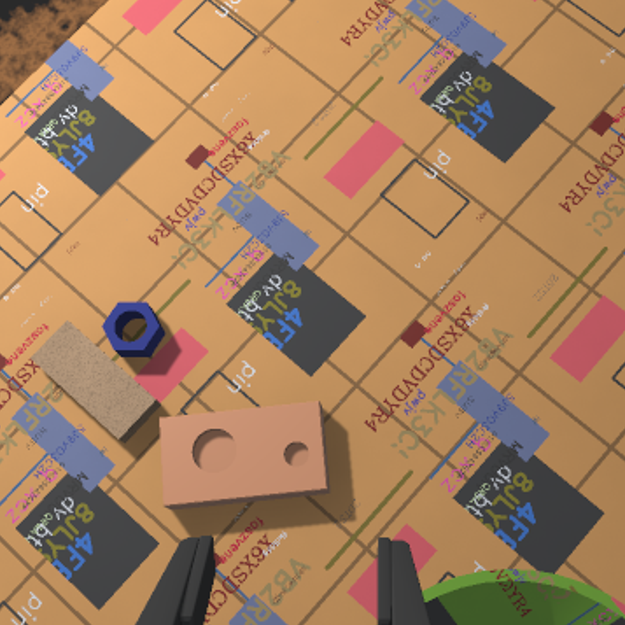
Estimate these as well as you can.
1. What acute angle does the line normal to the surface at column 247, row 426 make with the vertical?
approx. 0 degrees
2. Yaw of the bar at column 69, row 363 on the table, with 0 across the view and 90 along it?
approx. 42 degrees
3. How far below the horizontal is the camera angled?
approx. 71 degrees
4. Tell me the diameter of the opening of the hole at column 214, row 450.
approx. 2 centimetres
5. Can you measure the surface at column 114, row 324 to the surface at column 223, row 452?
approx. 9 centimetres
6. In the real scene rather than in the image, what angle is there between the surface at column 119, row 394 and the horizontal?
approx. 0 degrees
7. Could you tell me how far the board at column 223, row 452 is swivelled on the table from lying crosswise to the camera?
approx. 5 degrees
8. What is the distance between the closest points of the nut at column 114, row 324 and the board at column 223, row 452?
approx. 4 centimetres
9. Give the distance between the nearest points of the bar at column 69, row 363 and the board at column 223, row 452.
approx. 1 centimetre
